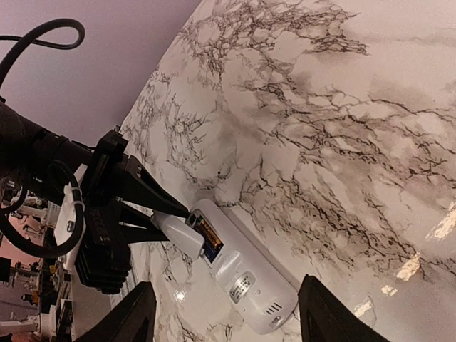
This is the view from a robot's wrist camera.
How should the gripper move laterally to line up with the white remote control: to the right or to the left? Answer in JSON.
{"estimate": "right"}

Hey, is the silver label at most 0.1 meters away from the gripper's fingertips if you measure in a straight line? Answer in JSON.
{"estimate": true}

Would the fingertips overshoot the level of the white remote control were the gripper moved 0.017 meters forward along its axis? Answer in JSON.
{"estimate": false}

